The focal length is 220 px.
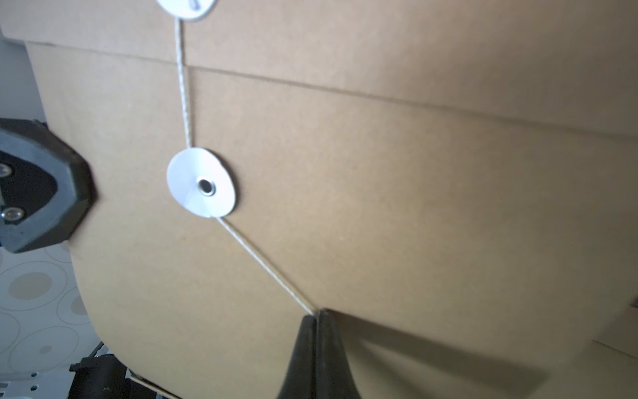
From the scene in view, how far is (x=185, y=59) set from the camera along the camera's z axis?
0.216 feet

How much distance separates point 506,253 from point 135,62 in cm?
12.3

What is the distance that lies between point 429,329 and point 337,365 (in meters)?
0.036

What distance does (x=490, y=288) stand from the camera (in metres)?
0.066

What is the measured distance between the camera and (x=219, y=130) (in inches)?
2.81

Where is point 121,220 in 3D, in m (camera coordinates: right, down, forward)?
(-0.092, 0.010, 0.103)

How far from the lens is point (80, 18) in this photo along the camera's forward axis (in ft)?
0.235

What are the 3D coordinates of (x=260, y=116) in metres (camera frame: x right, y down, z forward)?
(-0.017, -0.022, 0.066)

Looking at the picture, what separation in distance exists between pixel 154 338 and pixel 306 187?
14.9 centimetres

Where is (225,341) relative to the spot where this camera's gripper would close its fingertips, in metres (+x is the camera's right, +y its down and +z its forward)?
(-0.050, 0.020, 0.023)

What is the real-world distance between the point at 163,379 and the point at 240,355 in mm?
95

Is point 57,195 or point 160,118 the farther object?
point 57,195

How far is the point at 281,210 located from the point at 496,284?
6.8 cm

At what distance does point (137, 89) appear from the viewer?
0.247 feet

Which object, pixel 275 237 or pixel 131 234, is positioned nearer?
pixel 275 237

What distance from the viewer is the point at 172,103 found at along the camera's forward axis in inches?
2.87

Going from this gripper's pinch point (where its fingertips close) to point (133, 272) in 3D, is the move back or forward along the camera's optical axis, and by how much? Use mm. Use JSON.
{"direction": "forward", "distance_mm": 22}

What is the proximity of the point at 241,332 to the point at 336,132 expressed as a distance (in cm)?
10.4

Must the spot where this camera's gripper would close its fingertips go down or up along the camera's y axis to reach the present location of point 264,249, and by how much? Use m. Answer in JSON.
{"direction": "up", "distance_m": 0.032}

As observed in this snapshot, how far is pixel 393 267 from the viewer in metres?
0.073

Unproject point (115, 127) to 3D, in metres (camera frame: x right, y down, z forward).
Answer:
(-0.076, -0.025, 0.084)

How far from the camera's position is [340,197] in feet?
0.224

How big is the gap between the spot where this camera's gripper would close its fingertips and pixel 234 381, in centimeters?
8.1

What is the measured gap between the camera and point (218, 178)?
76mm
